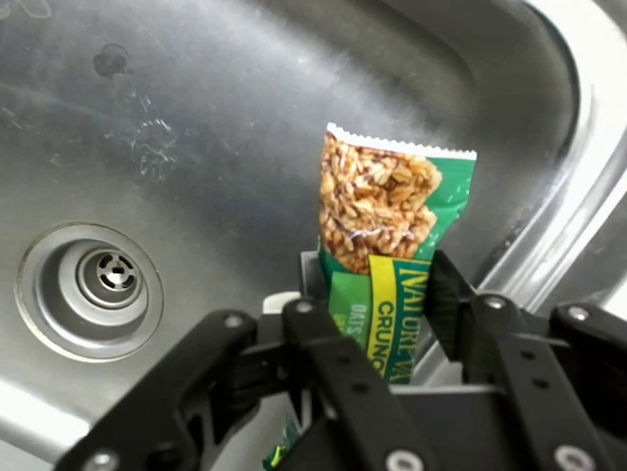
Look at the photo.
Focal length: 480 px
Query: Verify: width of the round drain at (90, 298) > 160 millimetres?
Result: no
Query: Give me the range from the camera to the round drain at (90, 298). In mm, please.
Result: 408 millimetres
